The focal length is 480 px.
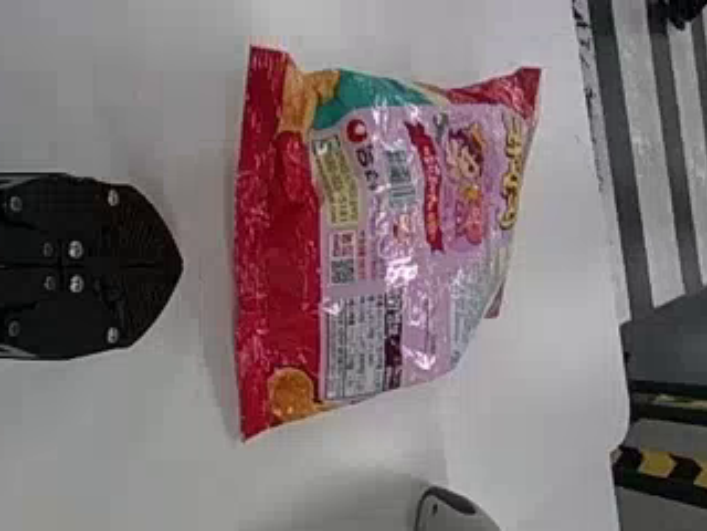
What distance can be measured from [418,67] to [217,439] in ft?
0.942

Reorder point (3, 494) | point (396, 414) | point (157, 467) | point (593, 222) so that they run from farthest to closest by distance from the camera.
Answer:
point (593, 222)
point (396, 414)
point (157, 467)
point (3, 494)

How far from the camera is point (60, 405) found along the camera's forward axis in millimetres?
191

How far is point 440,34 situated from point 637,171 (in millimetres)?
2841

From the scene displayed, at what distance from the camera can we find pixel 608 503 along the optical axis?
59.1 centimetres

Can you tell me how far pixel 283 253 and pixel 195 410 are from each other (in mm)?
87

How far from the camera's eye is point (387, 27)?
33.8cm

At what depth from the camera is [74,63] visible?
0.668 feet

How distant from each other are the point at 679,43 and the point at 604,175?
6.026 feet

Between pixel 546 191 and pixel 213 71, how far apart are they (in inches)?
13.21

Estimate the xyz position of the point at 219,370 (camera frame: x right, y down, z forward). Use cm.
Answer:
(-6.8, 5.3, 23.8)

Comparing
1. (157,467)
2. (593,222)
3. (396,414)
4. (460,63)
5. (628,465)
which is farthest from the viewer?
(628,465)

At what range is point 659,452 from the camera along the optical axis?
204.9 centimetres

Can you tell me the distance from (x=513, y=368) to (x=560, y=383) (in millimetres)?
77

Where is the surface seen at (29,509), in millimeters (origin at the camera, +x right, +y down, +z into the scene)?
(-128, 97, 180)

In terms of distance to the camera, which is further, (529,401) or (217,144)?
(529,401)

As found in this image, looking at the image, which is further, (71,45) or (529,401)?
(529,401)

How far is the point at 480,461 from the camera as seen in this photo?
0.365 m

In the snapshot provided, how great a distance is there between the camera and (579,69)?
0.536 metres

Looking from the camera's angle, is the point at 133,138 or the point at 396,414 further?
the point at 396,414

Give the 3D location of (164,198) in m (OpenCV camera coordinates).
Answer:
(-0.092, -0.033, 0.226)

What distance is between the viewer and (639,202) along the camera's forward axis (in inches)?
108.57

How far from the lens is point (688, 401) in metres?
2.487
